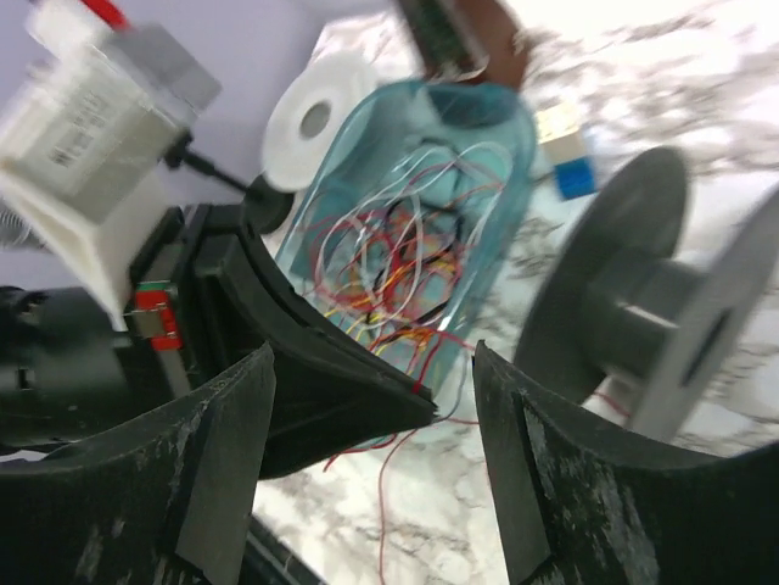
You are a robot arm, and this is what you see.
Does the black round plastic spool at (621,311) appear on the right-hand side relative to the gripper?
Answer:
Yes
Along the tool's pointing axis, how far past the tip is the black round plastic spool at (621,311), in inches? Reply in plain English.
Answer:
The approach depth from the fingertips to the black round plastic spool at (621,311) is about 2.8 inches.
